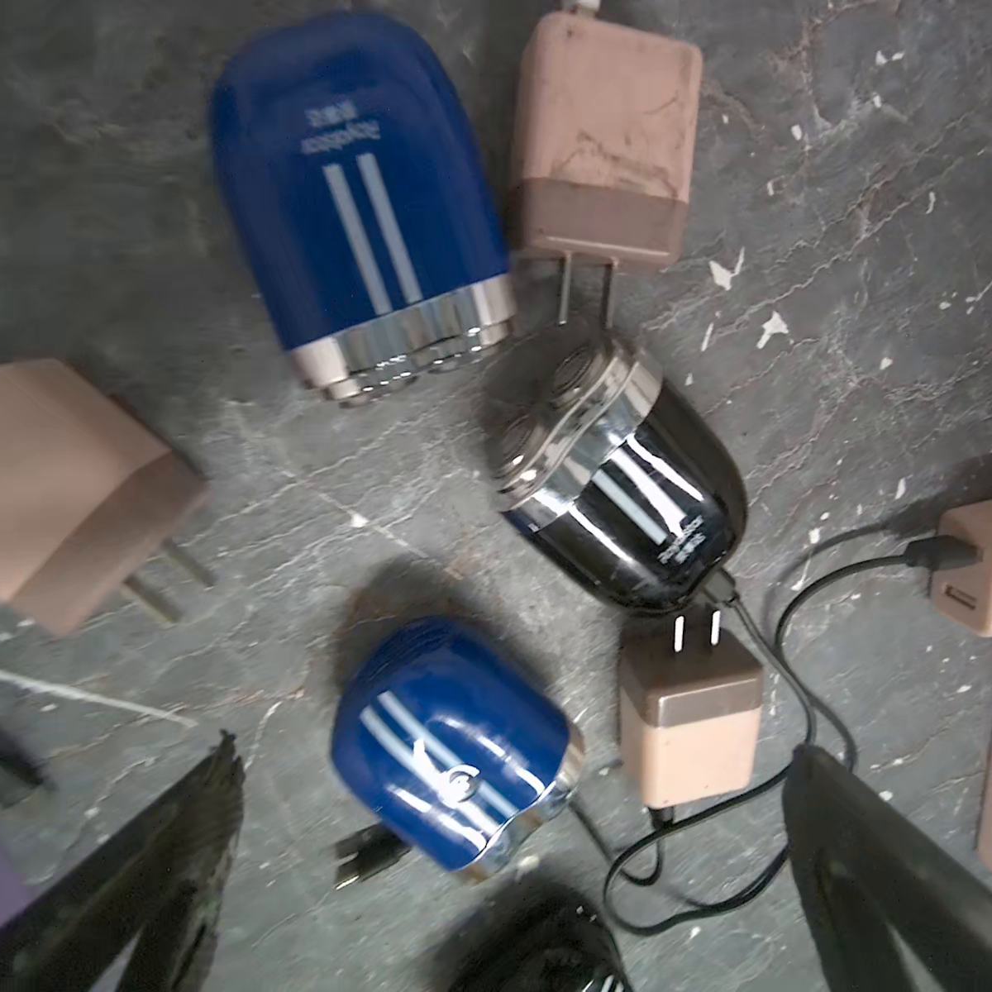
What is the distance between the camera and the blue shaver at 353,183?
109 millimetres
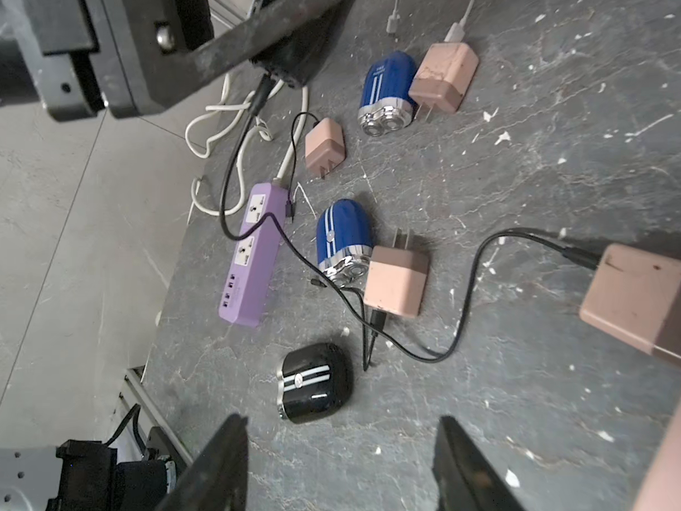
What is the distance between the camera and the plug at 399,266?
283 millimetres
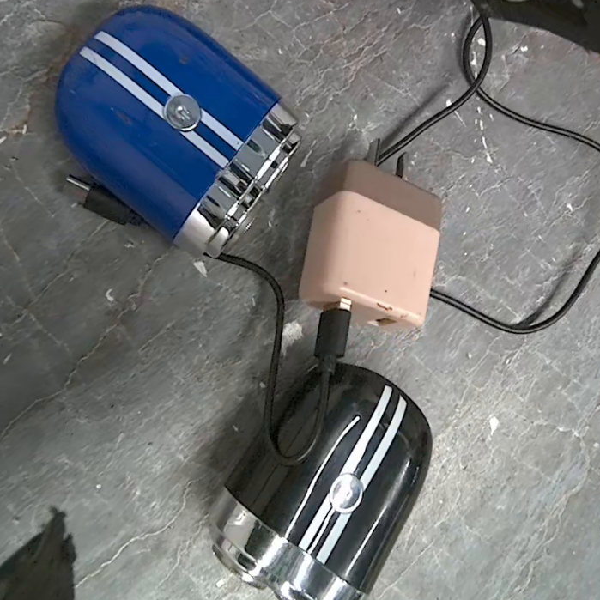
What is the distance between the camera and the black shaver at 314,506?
170 millimetres
